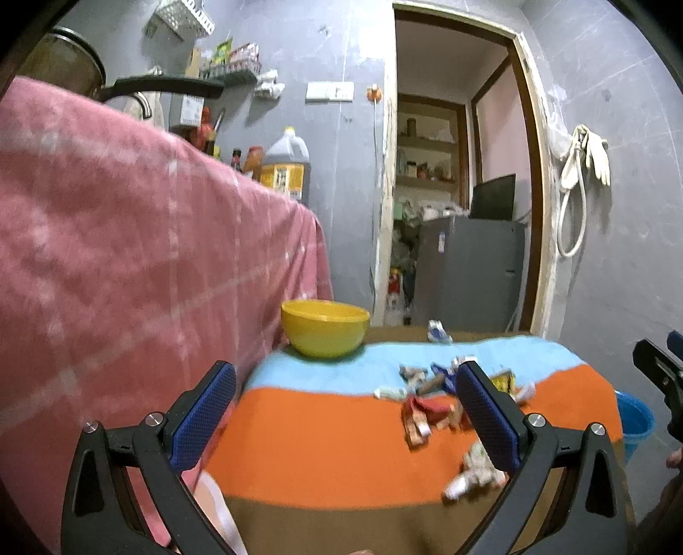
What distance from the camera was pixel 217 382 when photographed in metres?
0.095

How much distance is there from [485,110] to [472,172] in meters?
0.565

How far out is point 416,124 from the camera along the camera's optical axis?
6.337ft

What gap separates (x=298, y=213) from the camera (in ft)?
1.703

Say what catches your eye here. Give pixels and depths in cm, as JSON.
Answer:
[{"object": "yellow bowl", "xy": [325, 327], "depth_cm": 34.1}, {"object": "striped table", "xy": [325, 444], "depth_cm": 19.7}]

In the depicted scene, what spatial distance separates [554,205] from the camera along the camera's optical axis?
763 mm

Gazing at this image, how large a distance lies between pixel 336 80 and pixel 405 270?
1355 mm

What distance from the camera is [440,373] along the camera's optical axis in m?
0.296

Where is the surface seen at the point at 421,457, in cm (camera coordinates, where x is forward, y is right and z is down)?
(18.1, 6.6, 14.3)

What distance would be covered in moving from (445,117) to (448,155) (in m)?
0.398

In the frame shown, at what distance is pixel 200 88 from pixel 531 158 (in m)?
1.259

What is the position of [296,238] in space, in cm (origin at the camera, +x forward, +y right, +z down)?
(50.1, -9.1, -9.7)

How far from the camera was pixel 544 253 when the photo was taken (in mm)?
842

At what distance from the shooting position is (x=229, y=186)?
21.5 cm

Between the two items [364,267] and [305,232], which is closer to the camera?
[305,232]

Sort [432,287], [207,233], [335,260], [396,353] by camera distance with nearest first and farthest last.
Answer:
[207,233]
[396,353]
[335,260]
[432,287]

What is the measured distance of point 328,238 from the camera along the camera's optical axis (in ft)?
2.775

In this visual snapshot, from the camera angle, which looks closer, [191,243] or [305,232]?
[191,243]
